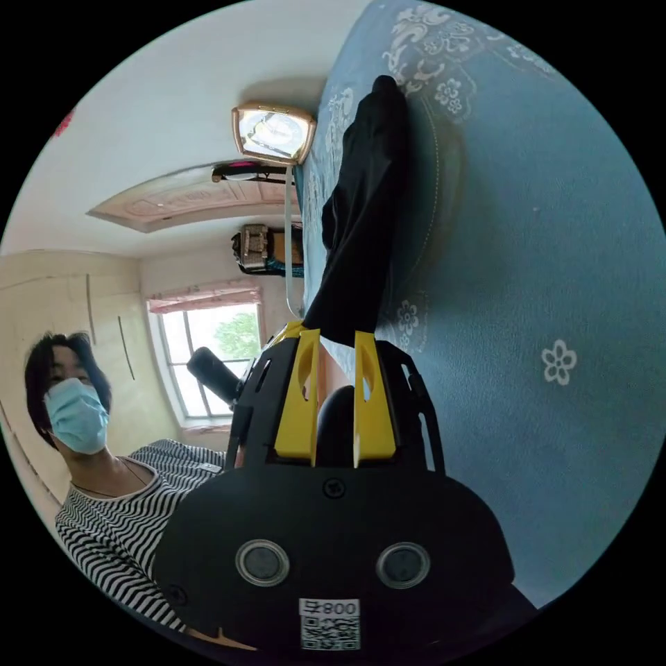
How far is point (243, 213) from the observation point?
263.0cm

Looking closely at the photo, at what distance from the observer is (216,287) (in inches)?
149.91

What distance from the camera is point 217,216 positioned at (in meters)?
2.50

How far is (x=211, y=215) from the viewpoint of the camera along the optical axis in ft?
8.09

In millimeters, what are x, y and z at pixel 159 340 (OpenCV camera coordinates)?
(-4128, 16, 3484)

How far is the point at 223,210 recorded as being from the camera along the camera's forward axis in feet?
8.20

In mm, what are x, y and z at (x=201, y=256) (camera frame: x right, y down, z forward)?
(-2953, -1838, 3482)

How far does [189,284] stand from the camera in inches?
139.38

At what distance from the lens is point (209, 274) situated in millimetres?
3669

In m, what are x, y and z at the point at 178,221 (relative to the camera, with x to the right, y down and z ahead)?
(-2.629, -1.979, 2.270)

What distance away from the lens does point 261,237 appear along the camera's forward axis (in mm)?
3176

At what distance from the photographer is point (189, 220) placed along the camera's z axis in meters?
2.35
